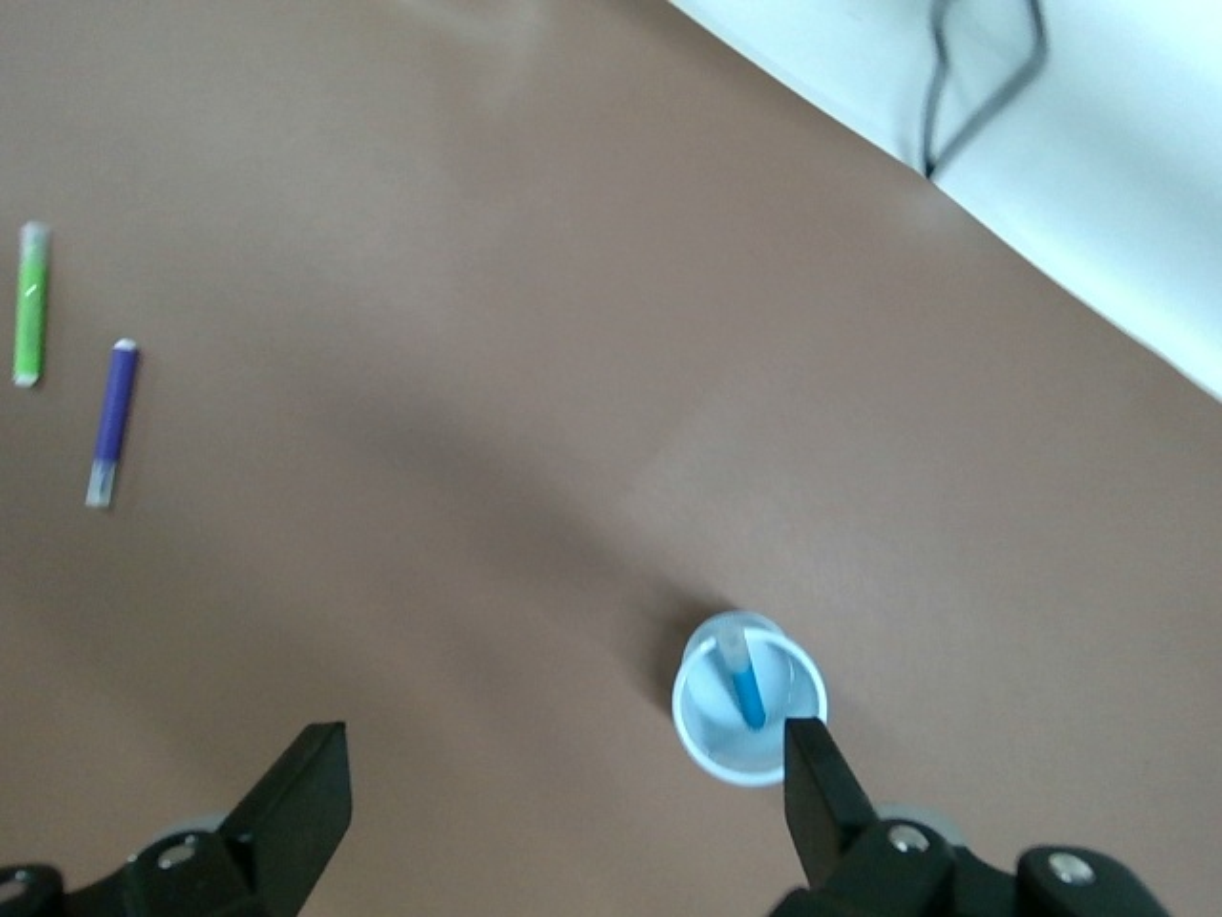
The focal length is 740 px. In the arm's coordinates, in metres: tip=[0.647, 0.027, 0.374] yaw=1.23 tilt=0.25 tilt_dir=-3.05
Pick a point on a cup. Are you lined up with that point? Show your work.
Cup: at (745, 755)
Going straight down, the gripper lands at: (652, 599)
Error right in the picture ≈ 0.060 m
Error up in the picture ≈ -0.090 m
Picture right, in the arm's axes = (cos(yaw), sin(yaw)) = (cos(1.23), sin(1.23)) = (0.334, 0.942)
Picture up, in the arm's axes = (-sin(yaw), cos(yaw)) = (-0.942, 0.334)
Move = error right * picture right + error up * picture up = 0.060 * (0.334, 0.942) + (-0.090) * (-0.942, 0.334) = (0.105, 0.026) m
Target = tip + move = (0.647, 0.027) + (0.105, 0.026) = (0.752, 0.053) m
Length of the move = sqrt(0.105^2 + 0.026^2) = 0.108 m
Lined up (within 0.02 m)? 0.108 >= 0.02, so no
